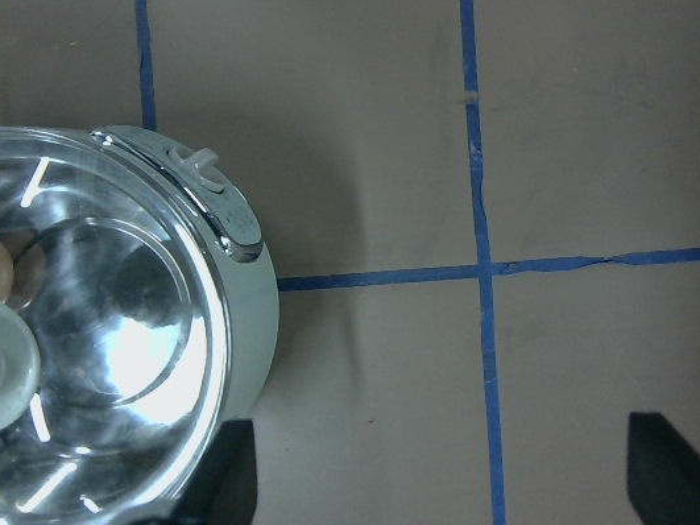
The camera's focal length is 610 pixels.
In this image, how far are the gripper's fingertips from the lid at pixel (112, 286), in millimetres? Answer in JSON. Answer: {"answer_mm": 332}
